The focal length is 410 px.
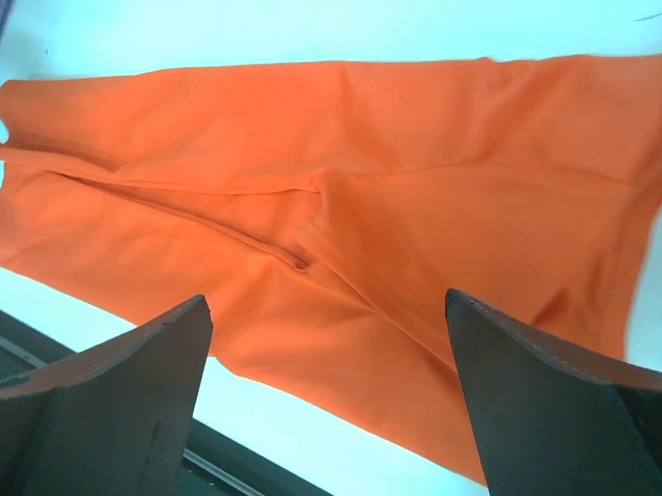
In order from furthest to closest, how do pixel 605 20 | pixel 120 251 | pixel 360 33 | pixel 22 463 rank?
pixel 120 251, pixel 360 33, pixel 605 20, pixel 22 463

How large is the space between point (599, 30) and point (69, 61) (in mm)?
455

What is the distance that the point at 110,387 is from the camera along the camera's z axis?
0.267ft

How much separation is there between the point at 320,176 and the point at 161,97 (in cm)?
17.3

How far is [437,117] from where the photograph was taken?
26.9cm

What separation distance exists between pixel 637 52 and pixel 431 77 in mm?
116

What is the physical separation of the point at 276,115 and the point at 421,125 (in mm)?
112

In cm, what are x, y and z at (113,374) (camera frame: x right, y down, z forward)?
(-4.5, 2.6, 8.3)

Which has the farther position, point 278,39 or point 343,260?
point 278,39

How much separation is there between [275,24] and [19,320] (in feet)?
1.216

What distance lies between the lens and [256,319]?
0.299 meters

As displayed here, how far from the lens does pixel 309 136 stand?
300mm

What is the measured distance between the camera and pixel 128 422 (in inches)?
3.46

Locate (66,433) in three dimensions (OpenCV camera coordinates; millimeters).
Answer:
(-45, 32, 68)

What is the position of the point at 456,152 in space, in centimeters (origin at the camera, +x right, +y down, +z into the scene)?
(8.1, -6.2, 26.2)

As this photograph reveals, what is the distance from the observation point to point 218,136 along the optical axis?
0.328 m

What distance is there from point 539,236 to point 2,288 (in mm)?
493

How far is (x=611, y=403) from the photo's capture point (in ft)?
0.200

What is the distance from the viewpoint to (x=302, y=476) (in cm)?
27.9

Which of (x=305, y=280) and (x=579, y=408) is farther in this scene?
(x=305, y=280)

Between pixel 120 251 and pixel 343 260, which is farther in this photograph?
pixel 120 251

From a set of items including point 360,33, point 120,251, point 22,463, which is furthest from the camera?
point 120,251

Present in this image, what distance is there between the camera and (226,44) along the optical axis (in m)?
0.336
